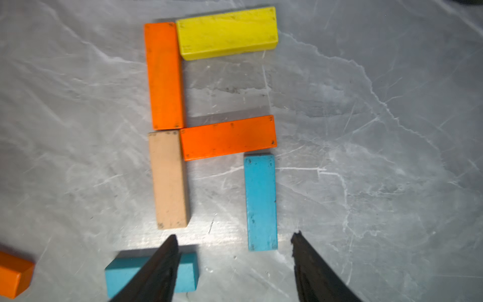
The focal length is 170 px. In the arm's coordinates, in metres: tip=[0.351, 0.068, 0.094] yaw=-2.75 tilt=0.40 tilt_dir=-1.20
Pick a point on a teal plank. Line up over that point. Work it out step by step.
Teal plank: at (261, 203)
Where the gripper would land: (236, 192)
Gap right in the picture ≈ 0.024 m
Gap up in the picture ≈ -0.005 m
Picture right, in the arm's axes = (cos(yaw), sin(yaw)) = (cos(-2.75), sin(-2.75)) = (-0.924, -0.382)
Picture up, in the arm's axes = (-sin(yaw), cos(yaw)) = (0.382, -0.924)
Move = gap right × picture right + gap up × picture up = 0.024 × (-0.924, -0.382) + (-0.005) × (0.382, -0.924) = (-0.024, -0.005) m
Goal = tip + move = (0.351, 0.068) + (-0.024, -0.005) = (0.327, 0.063) m
Distance to move = √((-0.024)² + (-0.005)²) = 0.025 m
Lined up to begin with (within 0.02 m)? 0.025 ≥ 0.02, so no
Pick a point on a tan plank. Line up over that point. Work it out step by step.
Tan plank: at (170, 183)
Where the gripper would land: (236, 192)
Gap right in the picture ≈ -0.065 m
Gap up in the picture ≈ 0.014 m
Picture right, in the arm's axes = (cos(yaw), sin(yaw)) = (cos(-2.75), sin(-2.75)) = (-0.924, -0.382)
Picture up, in the arm's axes = (-sin(yaw), cos(yaw)) = (0.382, -0.924)
Move = gap right × picture right + gap up × picture up = -0.065 × (-0.924, -0.382) + 0.014 × (0.382, -0.924) = (0.065, 0.012) m
Goal = tip + move = (0.351, 0.068) + (0.065, 0.012) = (0.416, 0.080) m
Distance to move = √(0.065² + 0.012²) = 0.066 m
Lined up to begin with (within 0.02 m)? 0.066 ≥ 0.02, so no
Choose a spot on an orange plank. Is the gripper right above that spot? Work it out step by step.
Orange plank: at (163, 65)
Where the gripper would land: (236, 192)
Gap right in the picture ≈ -0.069 m
Gap up in the picture ≈ 0.117 m
Picture right, in the arm's axes = (cos(yaw), sin(yaw)) = (cos(-2.75), sin(-2.75)) = (-0.924, -0.382)
Picture up, in the arm's axes = (-sin(yaw), cos(yaw)) = (0.382, -0.924)
Move = gap right × picture right + gap up × picture up = -0.069 × (-0.924, -0.382) + 0.117 × (0.382, -0.924) = (0.108, -0.082) m
Goal = tip + move = (0.351, 0.068) + (0.108, -0.082) = (0.459, -0.014) m
Distance to move = √(0.108² + (-0.082)²) = 0.136 m
Lined up (within 0.02 m)? 0.136 ≥ 0.02, so no
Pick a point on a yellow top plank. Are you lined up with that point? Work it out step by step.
Yellow top plank: at (225, 32)
Where the gripper would land: (236, 192)
Gap right in the picture ≈ -0.012 m
Gap up in the picture ≈ 0.144 m
Picture right, in the arm's axes = (cos(yaw), sin(yaw)) = (cos(-2.75), sin(-2.75)) = (-0.924, -0.382)
Picture up, in the arm's axes = (-sin(yaw), cos(yaw)) = (0.382, -0.924)
Move = gap right × picture right + gap up × picture up = -0.012 × (-0.924, -0.382) + 0.144 × (0.382, -0.924) = (0.066, -0.128) m
Goal = tip + move = (0.351, 0.068) + (0.066, -0.128) = (0.417, -0.060) m
Distance to move = √(0.066² + (-0.128)²) = 0.144 m
Lined up (within 0.02 m)? 0.144 ≥ 0.02, so no
